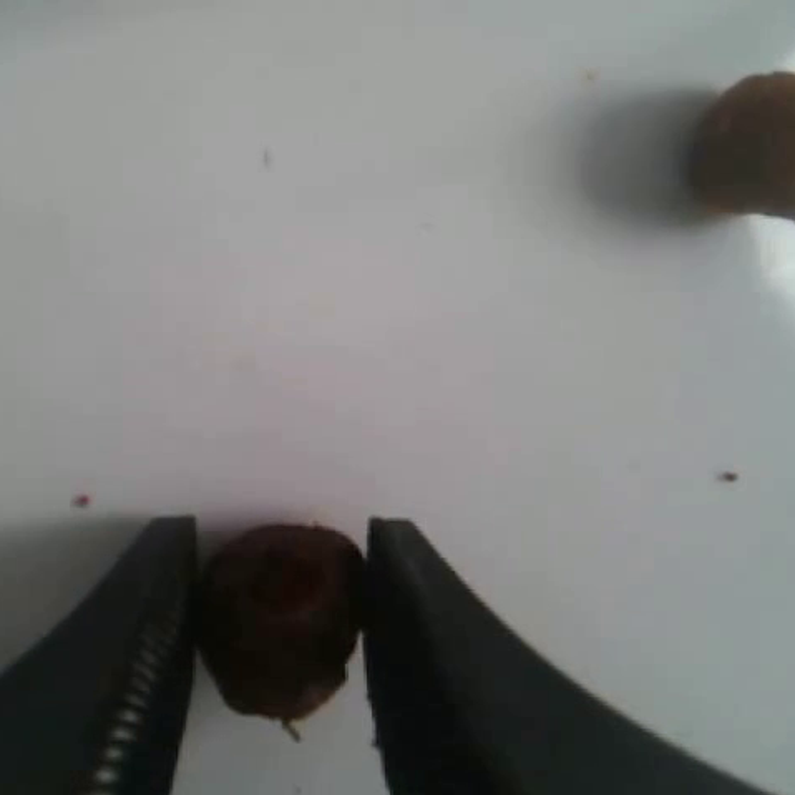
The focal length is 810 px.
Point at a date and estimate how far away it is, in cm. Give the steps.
Location: (281, 624)
Edge pixels: (273, 719), (284, 524)
Size in the image = √((284 - 273)² + (719 - 524)²) = 195 px
Actual size ≈ 2.5 cm
Distance from the camera = focal length · actual size / size in the image = 810 · 2.5 / 195 = 10.4 cm
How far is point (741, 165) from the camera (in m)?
0.119
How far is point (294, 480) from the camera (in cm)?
12.5
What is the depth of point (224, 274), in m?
0.119
